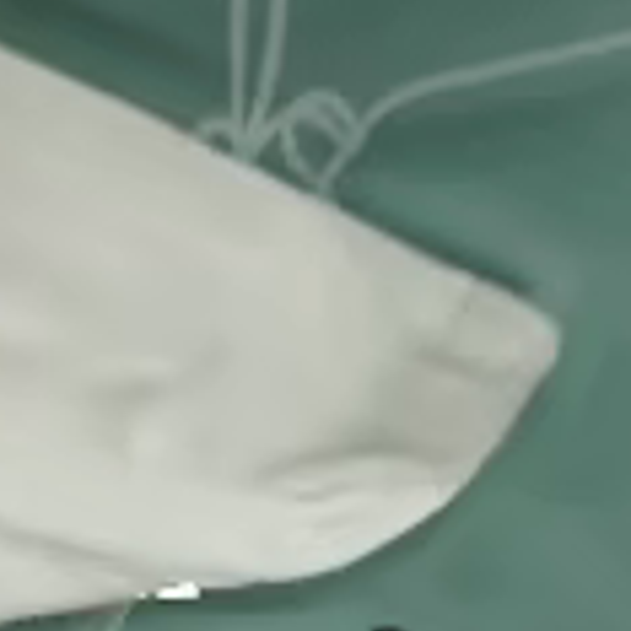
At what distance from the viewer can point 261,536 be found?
0.733 ft

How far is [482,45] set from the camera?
0.177 metres

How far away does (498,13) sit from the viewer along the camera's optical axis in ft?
0.573

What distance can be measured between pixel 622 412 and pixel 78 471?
98mm

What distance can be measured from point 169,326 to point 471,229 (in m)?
0.054

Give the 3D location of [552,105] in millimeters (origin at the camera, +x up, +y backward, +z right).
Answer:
(28, -179, 32)

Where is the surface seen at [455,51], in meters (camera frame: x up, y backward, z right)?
(0.036, -0.178, 0.019)

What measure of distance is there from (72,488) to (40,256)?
4.7cm

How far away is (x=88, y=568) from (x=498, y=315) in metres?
0.097

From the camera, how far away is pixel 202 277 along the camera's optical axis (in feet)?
0.672

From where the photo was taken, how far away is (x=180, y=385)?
217 mm

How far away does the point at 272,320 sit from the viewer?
20.5 centimetres

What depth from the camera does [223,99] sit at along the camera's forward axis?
190mm

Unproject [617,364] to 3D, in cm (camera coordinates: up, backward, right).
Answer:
(-0.8, -19.5, 4.5)

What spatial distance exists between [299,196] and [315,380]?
1.26 inches

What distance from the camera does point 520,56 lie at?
0.177 metres

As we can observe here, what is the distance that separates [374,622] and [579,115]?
0.333ft

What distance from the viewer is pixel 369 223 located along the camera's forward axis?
19.4cm
